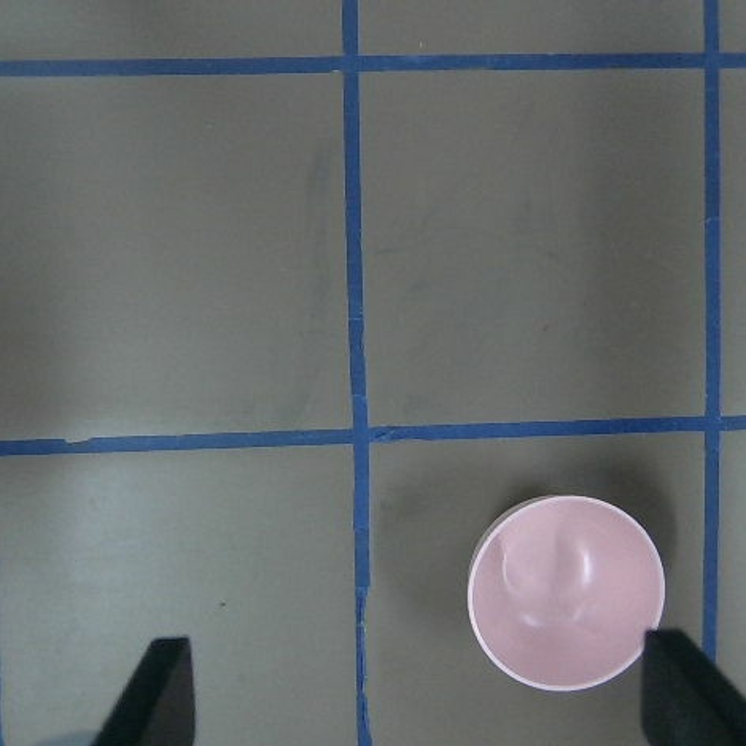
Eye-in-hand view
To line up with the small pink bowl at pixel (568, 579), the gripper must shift right.
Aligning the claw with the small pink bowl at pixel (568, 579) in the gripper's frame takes 0.12 m right and 0.11 m down.
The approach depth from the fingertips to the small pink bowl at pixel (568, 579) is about 0.32 m.
